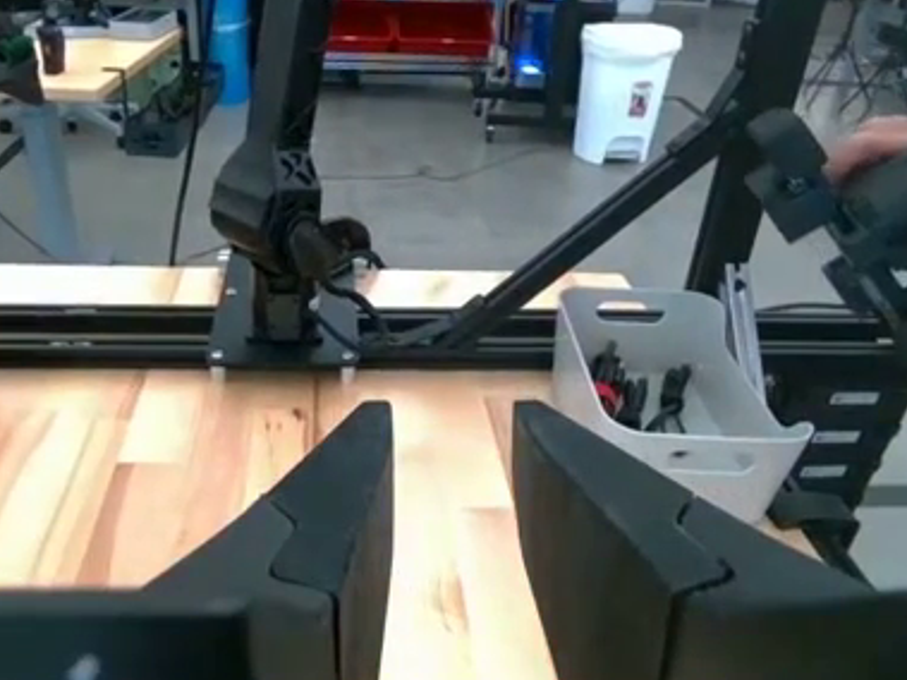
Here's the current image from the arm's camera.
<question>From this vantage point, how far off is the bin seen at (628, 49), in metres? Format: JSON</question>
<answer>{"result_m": 3.38}</answer>
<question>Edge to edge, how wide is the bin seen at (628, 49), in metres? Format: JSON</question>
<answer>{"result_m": 0.38}</answer>
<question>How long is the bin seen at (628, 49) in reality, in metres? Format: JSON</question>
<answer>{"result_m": 0.58}</answer>
